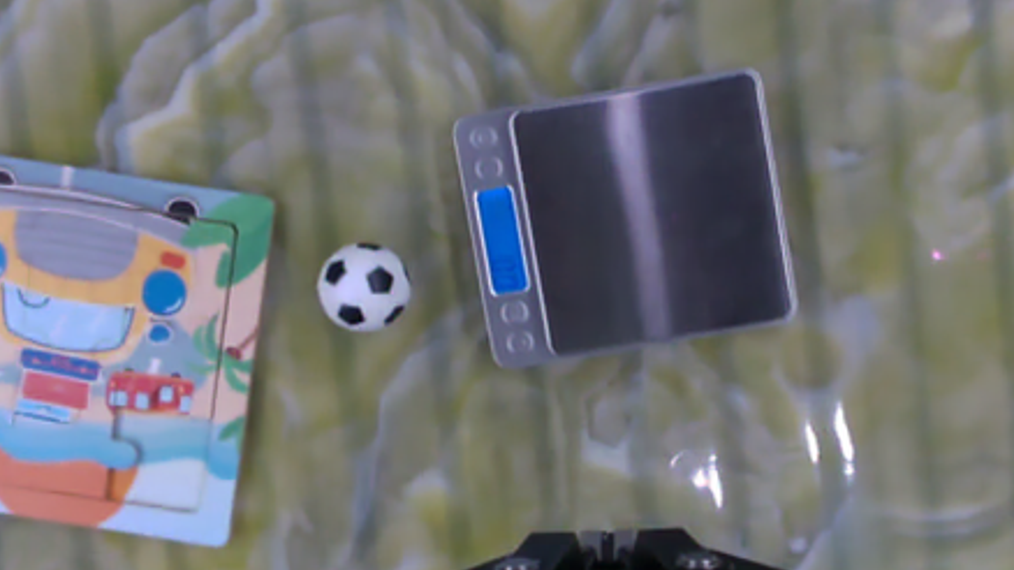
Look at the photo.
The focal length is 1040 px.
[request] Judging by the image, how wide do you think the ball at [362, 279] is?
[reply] 35 mm
